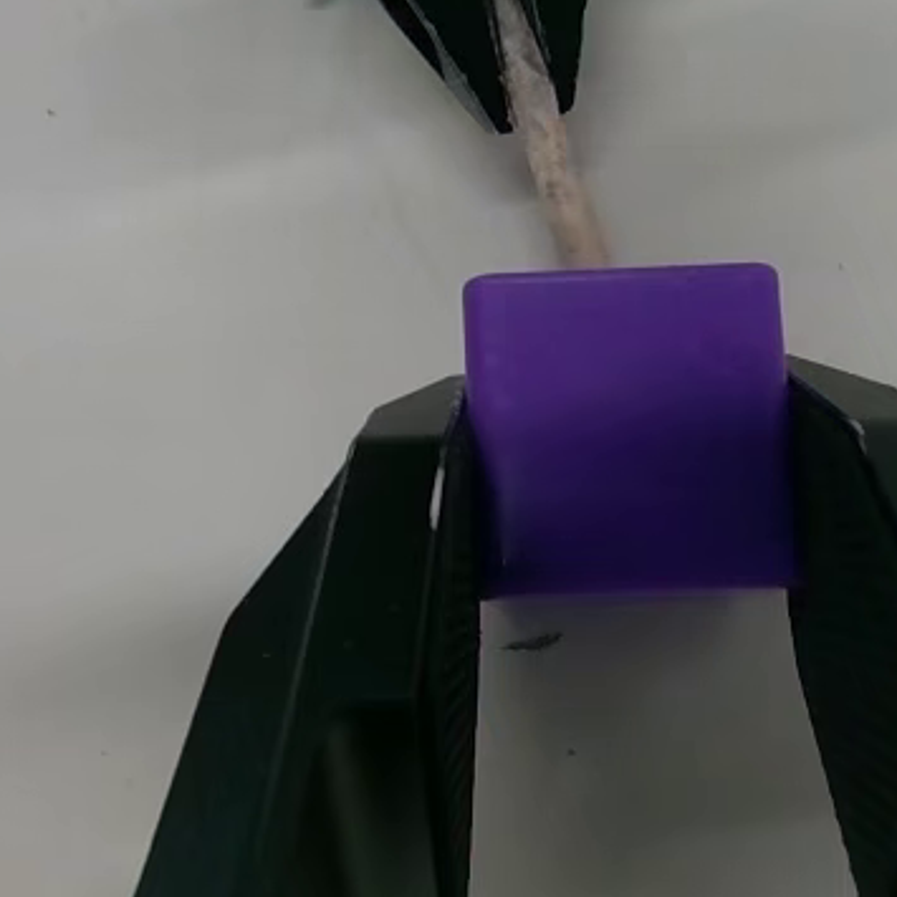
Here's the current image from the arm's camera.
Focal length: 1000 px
Looking at the picture, what's the actual width of the purple block at pixel (630, 408)? Tell me briefly. -> The estimated width of the purple block at pixel (630, 408) is 0.026 m.
